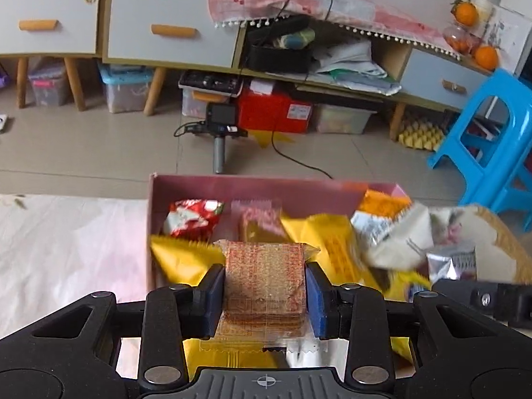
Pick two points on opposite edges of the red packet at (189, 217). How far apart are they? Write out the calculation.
Actual size ≈ 4.0 cm
Endpoints: (167, 214), (217, 222)
Size in pixels = sqrt((217 - 167)^2 + (222 - 214)^2) = 51 px
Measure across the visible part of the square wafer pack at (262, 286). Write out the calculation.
Actual size ≈ 4.2 cm
Endpoints: (259, 341), (265, 242)
Size in pixels = sqrt((265 - 259)^2 + (341 - 242)^2) = 99 px
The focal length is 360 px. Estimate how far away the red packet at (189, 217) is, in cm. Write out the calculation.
Distance from the camera = focal length * actual size / size in pixels = 360 * 4.0 / 51 = 28.2 cm
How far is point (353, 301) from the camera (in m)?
0.10
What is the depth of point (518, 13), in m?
1.05
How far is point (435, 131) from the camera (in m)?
1.42
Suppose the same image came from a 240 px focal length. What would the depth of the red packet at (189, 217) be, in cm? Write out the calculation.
Distance from the camera = focal length * actual size / size in pixels = 240 * 4.0 / 51 = 18.8 cm
